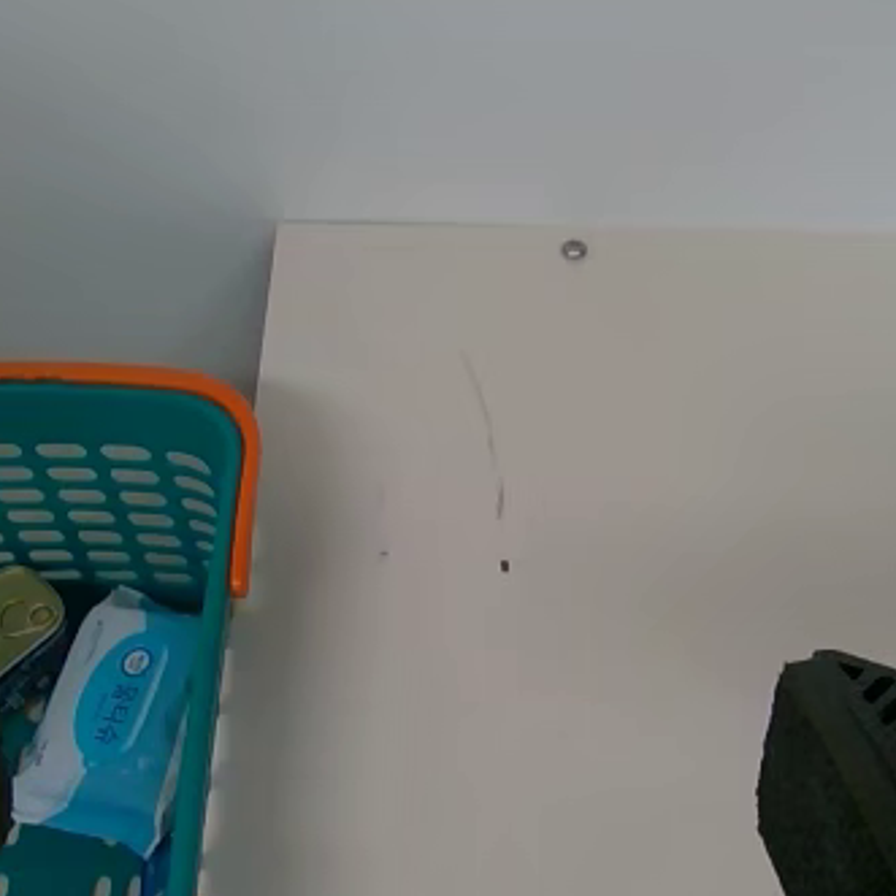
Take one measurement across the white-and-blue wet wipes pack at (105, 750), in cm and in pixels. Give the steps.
Actual size ≈ 13.1 cm
Edges: (78, 832), (155, 603)
Apparent size = √((155 - 78)² + (832 - 603)²) = 242 px
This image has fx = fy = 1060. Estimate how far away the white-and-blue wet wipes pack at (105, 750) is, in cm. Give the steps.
Distance from the camera = focal length · actual size / apparent size = 1060 · 13.1 / 242 = 57.4 cm
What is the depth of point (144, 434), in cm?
52.5
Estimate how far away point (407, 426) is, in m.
0.545
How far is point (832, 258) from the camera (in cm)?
60.4
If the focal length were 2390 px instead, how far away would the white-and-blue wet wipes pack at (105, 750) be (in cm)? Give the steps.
Distance from the camera = focal length · actual size / apparent size = 2390 · 13.1 / 242 = 129.4 cm
